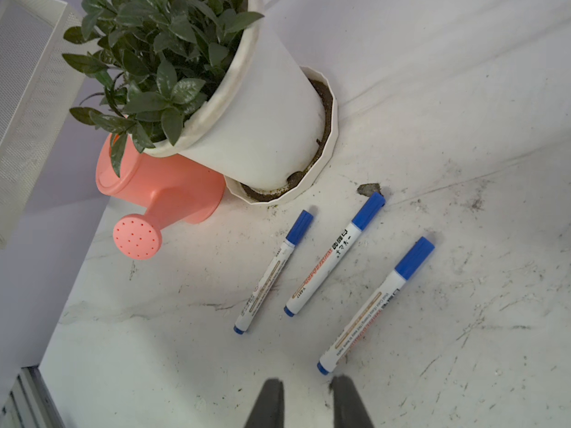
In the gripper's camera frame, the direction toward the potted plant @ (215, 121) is up.
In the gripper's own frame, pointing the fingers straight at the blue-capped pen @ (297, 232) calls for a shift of 11 millimeters to the left and 64 millimeters down.
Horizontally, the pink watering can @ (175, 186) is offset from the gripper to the left.
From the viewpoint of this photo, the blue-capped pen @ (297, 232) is 316 millimeters away.
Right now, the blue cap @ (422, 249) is 177 millimeters from the gripper tips.
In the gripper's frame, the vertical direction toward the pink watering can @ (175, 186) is down.
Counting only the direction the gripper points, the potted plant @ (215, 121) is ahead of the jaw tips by 170 millimeters.
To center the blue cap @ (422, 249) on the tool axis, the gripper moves 91 millimeters to the right and 41 millimeters down.
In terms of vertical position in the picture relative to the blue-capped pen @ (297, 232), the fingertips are further down.
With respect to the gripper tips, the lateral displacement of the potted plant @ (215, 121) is 69 millimeters to the left.
